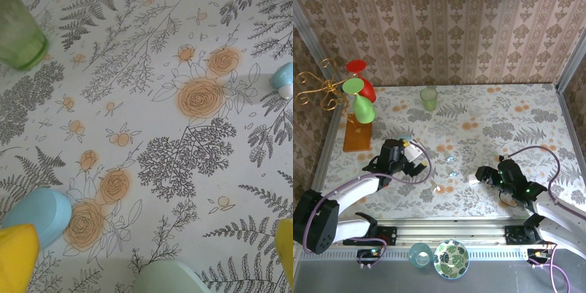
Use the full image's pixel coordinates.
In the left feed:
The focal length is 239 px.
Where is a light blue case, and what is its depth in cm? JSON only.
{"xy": [40, 213], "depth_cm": 18.7}
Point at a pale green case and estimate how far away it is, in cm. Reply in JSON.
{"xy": [165, 277], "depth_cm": 14.3}
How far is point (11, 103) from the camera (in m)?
0.297
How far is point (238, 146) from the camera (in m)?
0.181
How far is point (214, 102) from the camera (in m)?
0.202
